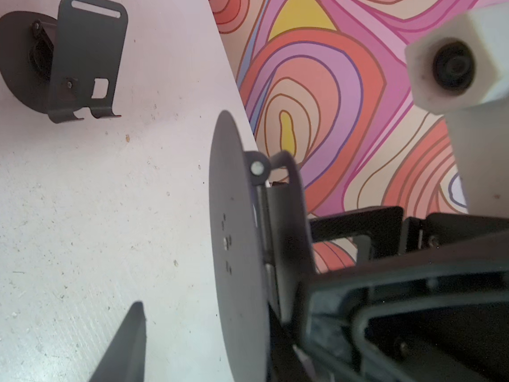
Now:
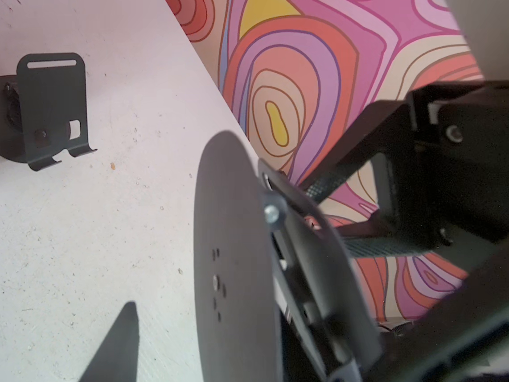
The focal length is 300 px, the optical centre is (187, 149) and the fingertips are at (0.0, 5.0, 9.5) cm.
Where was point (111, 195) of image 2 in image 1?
[121, 168]
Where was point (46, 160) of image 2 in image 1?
[66, 114]
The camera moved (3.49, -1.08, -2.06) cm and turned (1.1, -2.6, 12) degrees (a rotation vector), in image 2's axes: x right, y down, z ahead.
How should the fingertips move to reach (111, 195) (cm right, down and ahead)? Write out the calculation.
Same point in image 1: (121, 168)
Lens distortion: small
Without the rotation = (121, 168) rotated by (-1.1, 2.6, -12) degrees = (141, 185)
Disparity in x = 141 − 111 = 30 px
Pixels from centre = 141 − 187 = -46 px
Depth = (focal length × move right − pixels from centre × move ahead) / disparity = (300 × 3.49 − (-46) × (-2.06)) / 30 = (1047 − 94.76) / 30 = 952.24 / 30 = 31.7 cm
Right of the camera ≈ -8.1 cm
Down from the camera ≈ 4.6 cm
Offset = (right, down, depth) − fingertips = (-8.1, 4.6, 31.7) − (0.0, 5.0, 9.5) = (-8.1, -0.4, 22.2) cm
If I closed now, would that point be between the fingertips? no
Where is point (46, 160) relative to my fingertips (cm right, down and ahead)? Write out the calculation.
Same point in image 1: (66, 114)
Lens distortion: small
Without the rotation = (66, 114) rotated by (-1.1, 2.6, -12) degrees = (78, 144)
Disparity in x = 78 − 46 = 32 px
Pixels from centre = 78 − 187 = -109 px
Depth = (focal length × move right − pixels from centre × move ahead) / disparity = (300 × 3.49 − (-109) × (-2.06)) / 32 = (1047 − 224.54) / 32 = 822.46 / 32 = 25.7 cm
Right of the camera = (x − centre x) × depth / focal length = (46 − 187) × 25.7 / 300 = -12.1 cm
Down from the camera = (y − centre y) × depth / focal length = (160 − 149) × 25.7 / 300 = 0.9 cm
Offset = (right, down, depth) − fingertips = (-12.1, 0.9, 25.7) − (0.0, 5.0, 9.5) = (-12.1, -4.1, 16.2) cm
If I closed now, would that point be between the fingertips? no
